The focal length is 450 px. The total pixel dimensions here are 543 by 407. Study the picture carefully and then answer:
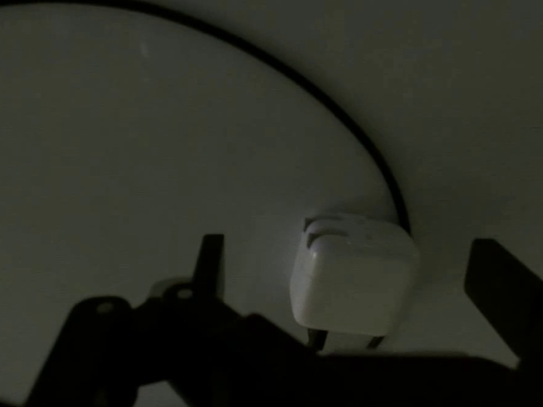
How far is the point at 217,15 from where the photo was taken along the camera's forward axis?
0.163m

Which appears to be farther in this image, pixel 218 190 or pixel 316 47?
pixel 218 190

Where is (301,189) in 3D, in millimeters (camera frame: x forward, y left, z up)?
(195, -13, 6)

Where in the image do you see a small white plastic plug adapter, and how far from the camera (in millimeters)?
(355, 280), 187 millimeters

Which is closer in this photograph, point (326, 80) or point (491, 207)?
point (326, 80)

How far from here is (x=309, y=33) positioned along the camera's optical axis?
0.168 meters

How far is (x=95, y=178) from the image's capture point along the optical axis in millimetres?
187

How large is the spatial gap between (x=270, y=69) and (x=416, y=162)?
7.4cm

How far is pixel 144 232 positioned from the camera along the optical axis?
0.200 m

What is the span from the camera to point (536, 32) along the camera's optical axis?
0.173 meters

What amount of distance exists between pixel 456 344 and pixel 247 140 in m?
0.159

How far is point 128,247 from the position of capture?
0.203 metres

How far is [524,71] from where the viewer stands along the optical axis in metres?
0.179

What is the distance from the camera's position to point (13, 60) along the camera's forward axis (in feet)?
0.543

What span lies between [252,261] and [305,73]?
8.9cm

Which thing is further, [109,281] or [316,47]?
[109,281]

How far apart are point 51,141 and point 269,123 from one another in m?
0.088

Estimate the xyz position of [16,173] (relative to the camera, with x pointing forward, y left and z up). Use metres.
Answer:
(0.184, 0.105, 0.012)
